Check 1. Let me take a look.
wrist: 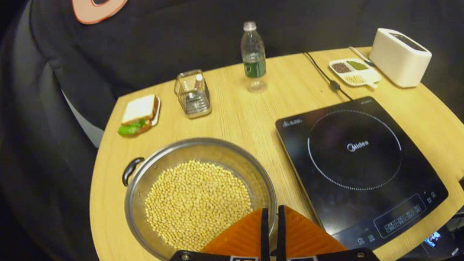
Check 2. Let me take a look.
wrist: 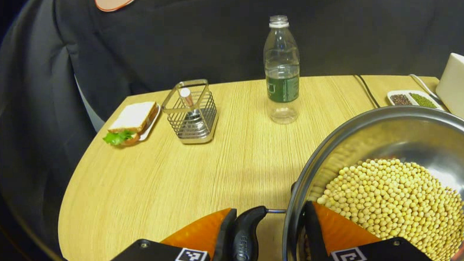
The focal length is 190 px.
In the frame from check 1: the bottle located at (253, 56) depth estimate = 0.42 m
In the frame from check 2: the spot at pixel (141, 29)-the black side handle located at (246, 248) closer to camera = the black side handle located at (246, 248)
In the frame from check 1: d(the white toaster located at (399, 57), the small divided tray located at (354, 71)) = 0.16 m
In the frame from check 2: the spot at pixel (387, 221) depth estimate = 0.11 m
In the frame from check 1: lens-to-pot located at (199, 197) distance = 0.31 m
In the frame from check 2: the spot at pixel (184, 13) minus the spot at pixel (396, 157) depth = 0.31 m
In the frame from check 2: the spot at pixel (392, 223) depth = 0.11 m
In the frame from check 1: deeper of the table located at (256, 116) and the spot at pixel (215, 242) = the table located at (256, 116)
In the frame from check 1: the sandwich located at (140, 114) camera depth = 0.49 m
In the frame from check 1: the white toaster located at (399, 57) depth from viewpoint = 0.34 m
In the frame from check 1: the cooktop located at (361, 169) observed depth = 0.25 m
